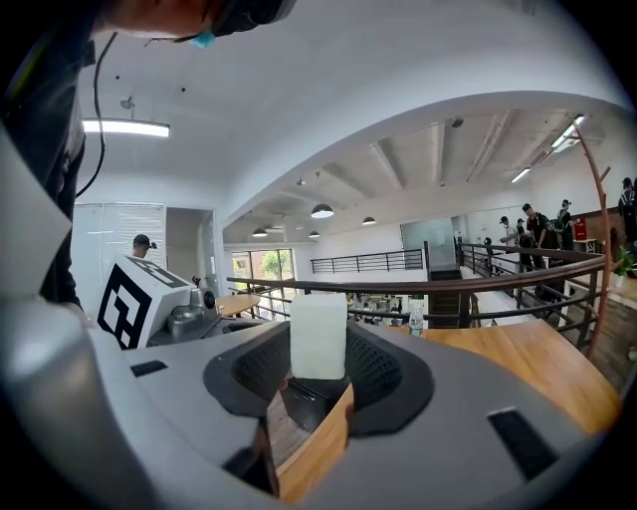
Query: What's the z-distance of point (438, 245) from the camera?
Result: Its depth is about 541.4 centimetres.
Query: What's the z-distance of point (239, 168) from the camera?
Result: Its depth is about 224.3 centimetres.
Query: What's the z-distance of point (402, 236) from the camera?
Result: Its depth is about 605.9 centimetres.
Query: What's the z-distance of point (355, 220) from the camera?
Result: Its depth is about 652.5 centimetres.
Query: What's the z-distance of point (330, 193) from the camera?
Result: Its depth is about 523.5 centimetres.
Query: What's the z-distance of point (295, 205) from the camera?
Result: Its depth is about 591.8 centimetres.
